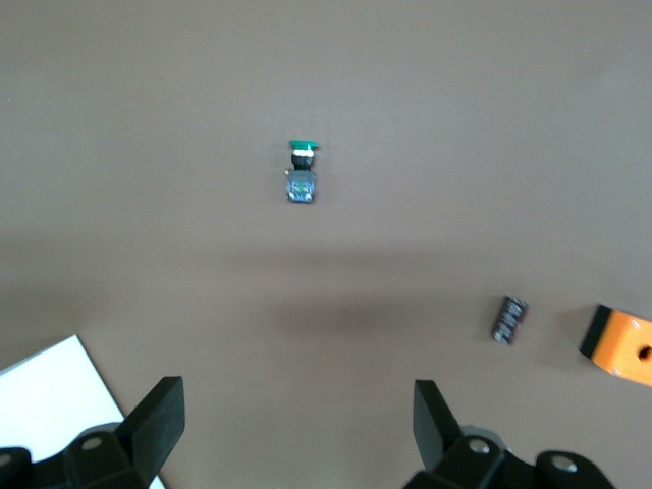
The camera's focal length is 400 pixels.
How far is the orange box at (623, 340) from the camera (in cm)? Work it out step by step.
Physical size ≈ 8.1 cm
Edge pixels: (613, 374), (632, 315)
Apparent size = √((632 − 613)² + (374 − 315)²) = 62 px
Distance = focal length × physical size / apparent size = 400 × 8.1 / 62 = 52.3 cm
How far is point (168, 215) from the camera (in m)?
0.55
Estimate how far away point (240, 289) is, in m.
0.56
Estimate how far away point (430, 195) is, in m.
0.54
